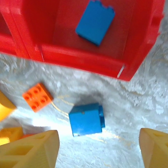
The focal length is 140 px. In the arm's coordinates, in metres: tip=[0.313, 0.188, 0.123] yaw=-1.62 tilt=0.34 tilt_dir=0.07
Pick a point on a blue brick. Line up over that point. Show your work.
Blue brick: at (95, 22)
Where the gripper would land: (101, 101)
Gap right in the image ≈ -0.006 m
Gap up in the image ≈ 0.097 m
Image right, in the arm's axes = (cos(yaw), sin(yaw)) = (cos(-1.62), sin(-1.62)) = (-0.049, -0.999)
Image up, in the arm's axes = (-sin(yaw), cos(yaw)) = (0.999, -0.049)
Move = gap right × image right + gap up × image up = -0.006 × (-0.049, -0.999) + 0.097 × (0.999, -0.049) = (0.097, 0.001) m
New position = tip + move = (0.313, 0.188) + (0.097, 0.001) = (0.410, 0.189) m
Length of the move = √(0.097² + 0.001²) = 0.097 m
Lined up before moving (within 0.02 m)? 0.097 ≥ 0.02, so no
